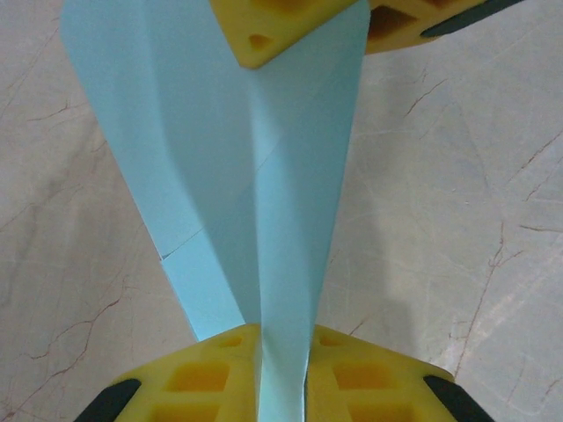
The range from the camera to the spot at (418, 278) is 4 inches.
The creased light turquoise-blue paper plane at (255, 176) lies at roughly 4 inches from the camera.
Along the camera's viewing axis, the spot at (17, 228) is 5 inches out.
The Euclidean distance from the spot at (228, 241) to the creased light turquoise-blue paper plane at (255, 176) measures 1 inch.
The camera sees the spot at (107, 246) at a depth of 5 inches.
